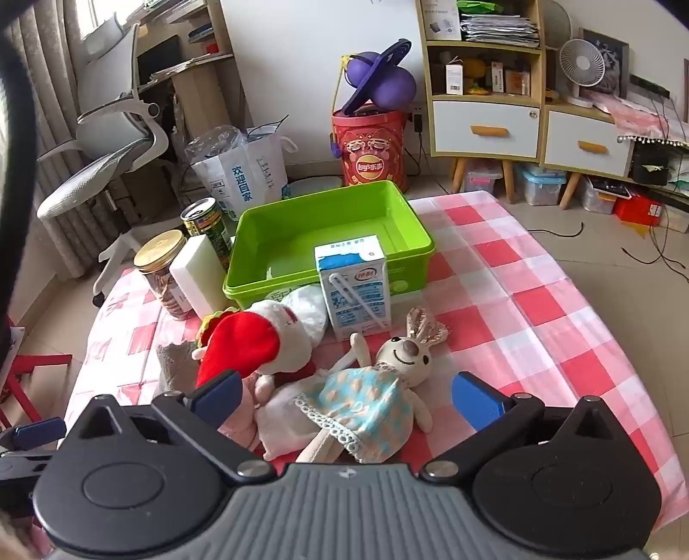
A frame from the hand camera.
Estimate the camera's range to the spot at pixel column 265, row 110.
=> Depth: 1.261 m.
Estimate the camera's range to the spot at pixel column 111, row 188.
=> Depth: 1.297 m.
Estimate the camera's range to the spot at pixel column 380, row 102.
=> Depth: 0.954 m.
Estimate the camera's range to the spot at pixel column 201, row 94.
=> Depth: 1.087 m.
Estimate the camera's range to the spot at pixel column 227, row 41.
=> Depth: 1.014 m.
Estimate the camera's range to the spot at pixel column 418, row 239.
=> Depth: 0.411 m.
